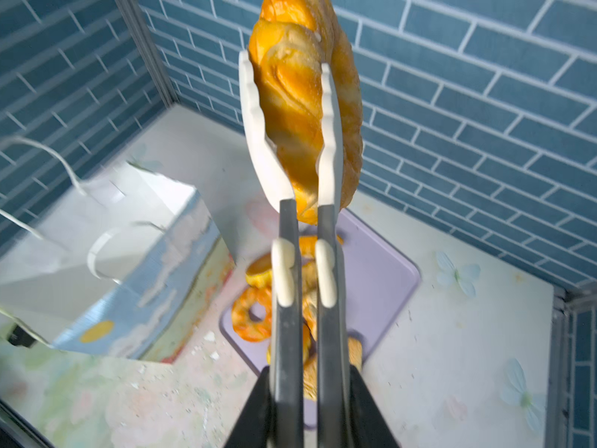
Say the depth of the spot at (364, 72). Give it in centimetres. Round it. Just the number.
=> 46
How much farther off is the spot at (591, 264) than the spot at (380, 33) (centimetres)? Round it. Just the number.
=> 9
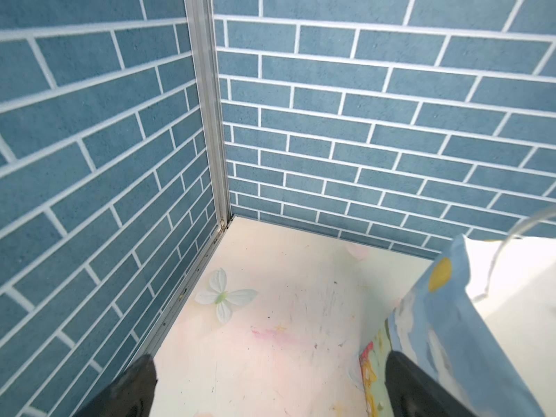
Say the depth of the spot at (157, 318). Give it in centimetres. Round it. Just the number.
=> 45
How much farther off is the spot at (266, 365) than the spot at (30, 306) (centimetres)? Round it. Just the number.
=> 14
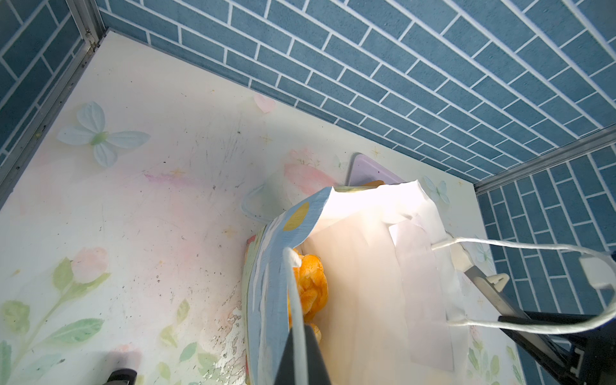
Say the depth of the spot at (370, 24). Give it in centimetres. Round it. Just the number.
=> 43
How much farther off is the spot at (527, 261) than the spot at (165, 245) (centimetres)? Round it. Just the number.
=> 37
